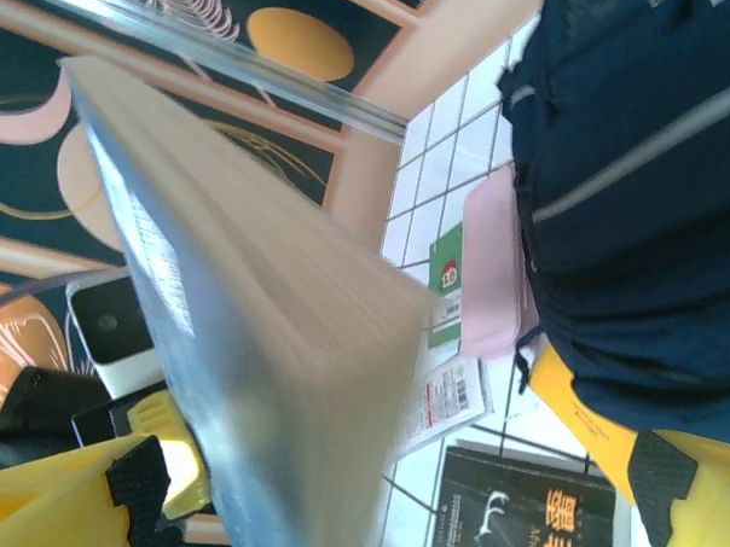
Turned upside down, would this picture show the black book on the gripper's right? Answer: no
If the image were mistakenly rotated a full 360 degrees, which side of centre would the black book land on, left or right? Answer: right
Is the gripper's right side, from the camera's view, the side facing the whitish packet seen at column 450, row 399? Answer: yes
